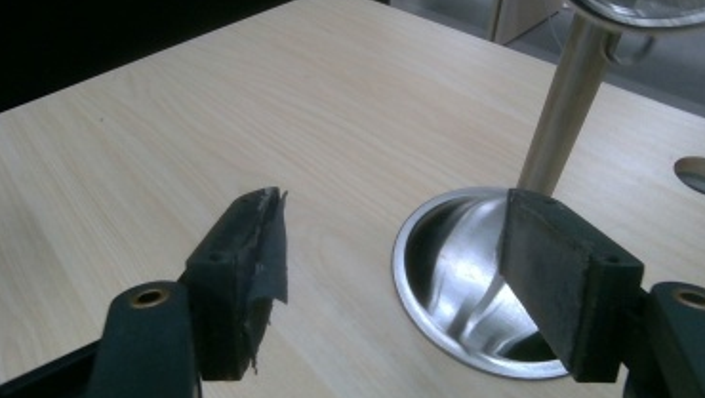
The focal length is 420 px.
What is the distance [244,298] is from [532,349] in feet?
0.698

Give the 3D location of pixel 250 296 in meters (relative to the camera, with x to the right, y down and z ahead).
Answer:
(-0.018, 0.018, 0.076)

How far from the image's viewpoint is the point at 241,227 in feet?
0.263

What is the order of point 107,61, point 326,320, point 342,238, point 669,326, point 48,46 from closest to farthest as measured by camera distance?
point 669,326, point 326,320, point 342,238, point 48,46, point 107,61

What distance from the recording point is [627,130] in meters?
0.362

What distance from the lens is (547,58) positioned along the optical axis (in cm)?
179.7

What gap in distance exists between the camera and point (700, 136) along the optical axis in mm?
354

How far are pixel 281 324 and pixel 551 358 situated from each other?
157 mm

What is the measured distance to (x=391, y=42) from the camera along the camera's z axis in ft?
1.592

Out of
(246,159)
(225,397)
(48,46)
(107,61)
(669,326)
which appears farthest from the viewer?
(107,61)

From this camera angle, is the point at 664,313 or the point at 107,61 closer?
the point at 664,313

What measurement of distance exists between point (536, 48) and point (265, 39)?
1725 mm

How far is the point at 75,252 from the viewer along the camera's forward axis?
0.302 m

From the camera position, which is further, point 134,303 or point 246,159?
point 246,159

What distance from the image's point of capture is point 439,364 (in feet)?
0.776

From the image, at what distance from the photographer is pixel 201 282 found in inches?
2.70

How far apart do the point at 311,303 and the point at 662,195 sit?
27.3cm

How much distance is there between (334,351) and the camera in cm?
24.5

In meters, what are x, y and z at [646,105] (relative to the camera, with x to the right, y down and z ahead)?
(0.278, -0.088, 0.385)

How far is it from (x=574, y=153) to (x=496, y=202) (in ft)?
0.326

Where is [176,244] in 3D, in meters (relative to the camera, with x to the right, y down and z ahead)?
(-0.128, 0.033, 0.301)

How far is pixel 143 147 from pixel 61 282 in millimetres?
138

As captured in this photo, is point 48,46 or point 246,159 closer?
point 246,159
